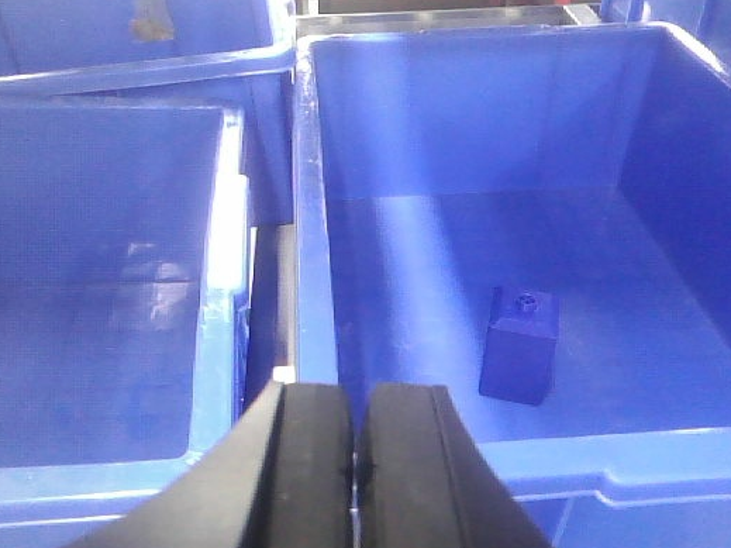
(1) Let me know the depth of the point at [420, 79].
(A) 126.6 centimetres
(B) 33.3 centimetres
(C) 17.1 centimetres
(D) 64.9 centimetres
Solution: D
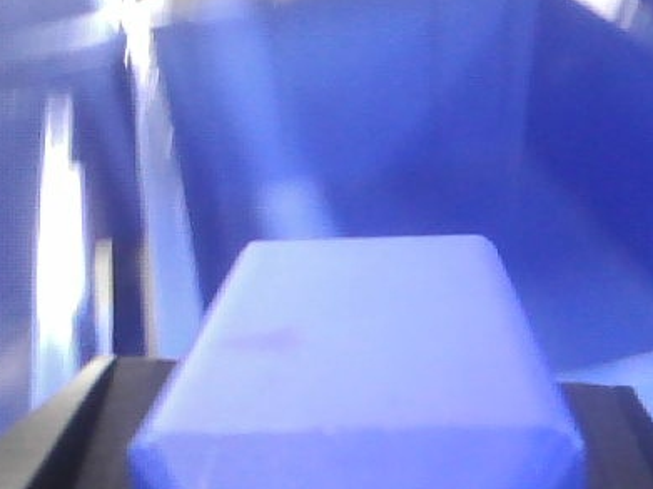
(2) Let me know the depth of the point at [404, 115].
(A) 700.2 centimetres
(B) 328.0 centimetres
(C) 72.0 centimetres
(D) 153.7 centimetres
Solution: C
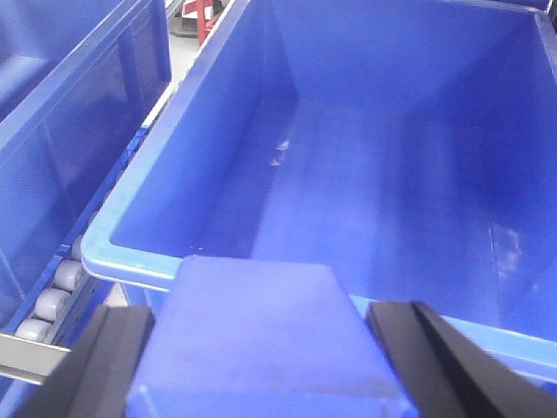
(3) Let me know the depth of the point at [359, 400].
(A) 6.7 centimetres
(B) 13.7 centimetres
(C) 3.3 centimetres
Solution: A
